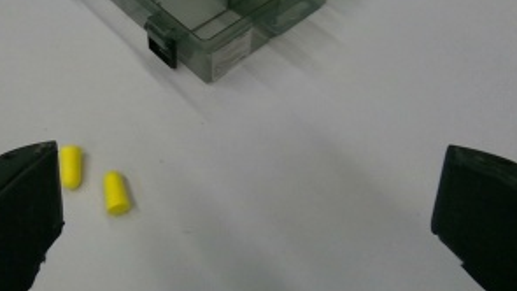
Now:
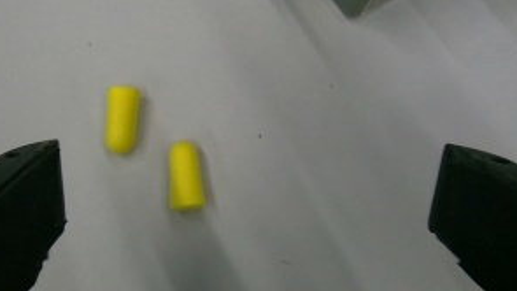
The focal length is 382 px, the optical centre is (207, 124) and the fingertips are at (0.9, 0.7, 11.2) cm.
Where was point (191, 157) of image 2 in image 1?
[117, 178]
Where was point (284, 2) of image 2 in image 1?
[167, 82]
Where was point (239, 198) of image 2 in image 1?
[154, 201]
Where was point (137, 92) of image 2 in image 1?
[79, 149]
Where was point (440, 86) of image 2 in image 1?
[270, 111]
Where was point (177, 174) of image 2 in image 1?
[109, 189]
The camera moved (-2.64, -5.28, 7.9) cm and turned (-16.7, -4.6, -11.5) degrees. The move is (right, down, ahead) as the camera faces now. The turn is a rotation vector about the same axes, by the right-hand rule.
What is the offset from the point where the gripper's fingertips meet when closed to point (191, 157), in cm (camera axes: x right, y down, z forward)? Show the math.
In image 1: (117, 178)
Lens distortion: small
Corrected for the turn = (117, 178) rotated by (16.7, 4.6, 11.5) degrees = (151, 51)
Shift in y = 51 − 157 = -106 px
Pixels from centre = 51 − 124 = -73 px
Depth = (focal length × move down − pixels from centre × move ahead) / shift = (382 × (-5.28) − (-73) × 7.9) / (-106) = (-2016.96 − (-576.7)) / (-106) = -1440.26 / (-106) = 13.6 cm
Right of the camera = (x − centre x) × depth / focal length = (191 − 207) × 13.6 / 382 = -0.6 cm
Down from the camera = (y − centre y) × depth / focal length = (157 − 124) × 13.6 / 382 = 1.2 cm
From the fingertips = (right, down, depth) − fingertips = (-0.6, 1.2, 13.6) − (0.9, 0.7, 11.2) = (-1.5, 0.5, 2.4) cm
Between the fingers? no
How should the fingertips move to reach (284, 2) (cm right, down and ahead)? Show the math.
In image 1: (167, 82)
Lens distortion: small
Corrected for the turn = (167, 82) rotated by (16.7, 4.6, 11.5) degrees = (217, -42)
Shift in x = 217 − 284 = -67 px
Pixels from centre = 217 − 207 = 10 px
Depth = (focal length × move right − pixels from centre × move ahead) / shift = (382 × (-2.64) − 10 × 7.9) / (-67) = (-1008.48 − 79) / (-67) = -1087.48 / (-67) = 16.2 cm
Right of the camera = (x − centre x) × depth / focal length = (284 − 207) × 16.2 / 382 = 3.3 cm
Down from the camera = (y − centre y) × depth / focal length = (2 − 124) × 16.2 / 382 = -5.2 cm
From the fingertips = (right, down, depth) − fingertips = (3.3, -5.2, 16.2) − (0.9, 0.7, 11.2) = (2.4, -5.9, 5.0) cm
Between the fingers? no
